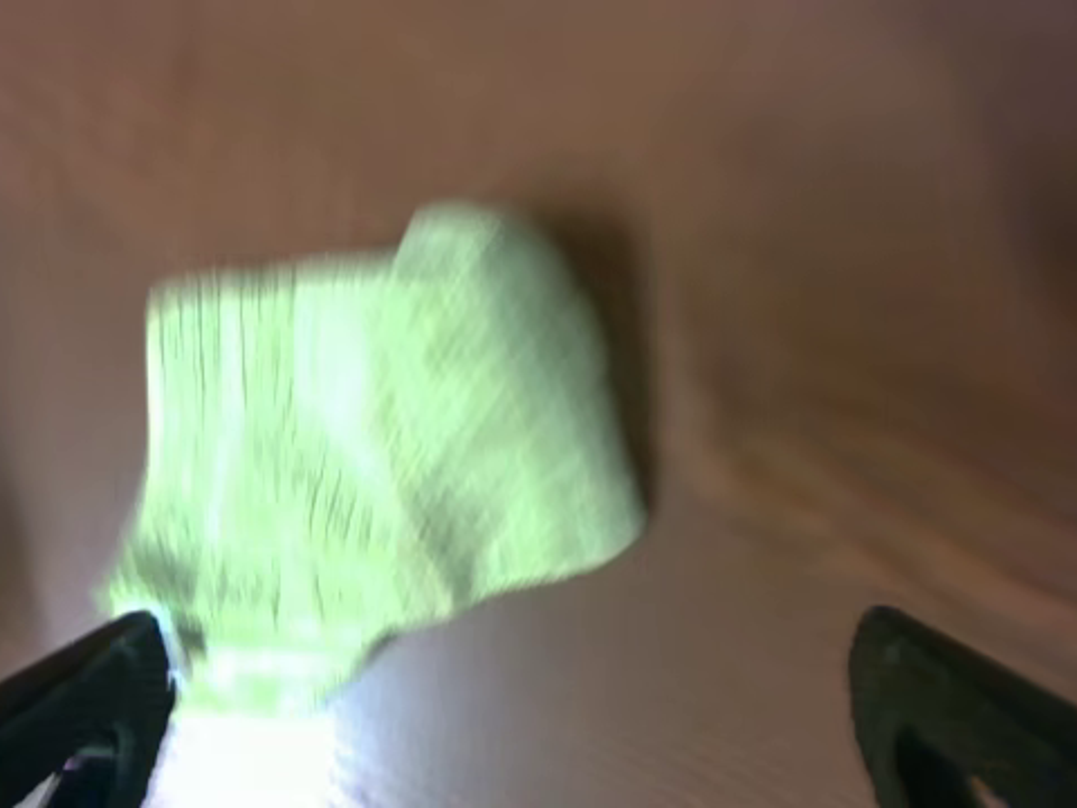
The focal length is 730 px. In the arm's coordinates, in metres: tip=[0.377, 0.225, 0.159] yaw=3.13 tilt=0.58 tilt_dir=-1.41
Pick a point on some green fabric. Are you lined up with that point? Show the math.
Green fabric: at (387, 472)
Where the gripper would land: (553, 564)
Gap right in the image ≈ -0.061 m
Gap up in the image ≈ 0.032 m
Image right, in the arm's axes = (cos(yaw), sin(yaw)) = (cos(3.13), sin(3.13)) = (-1.000, 0.012)
Image up, in the arm's axes = (-sin(yaw), cos(yaw)) = (-0.012, -1.000)
Move = gap right × image right + gap up × image up = -0.061 × (-1.000, 0.012) + 0.032 × (-0.012, -1.000) = (0.061, -0.033) m
Goal = tip + move = (0.377, 0.225) + (0.061, -0.033) = (0.438, 0.192) m
Distance to move = √(0.061² + (-0.033)²) = 0.069 m
Lined up (within 0.02 m)? 0.069 ≥ 0.02, so no
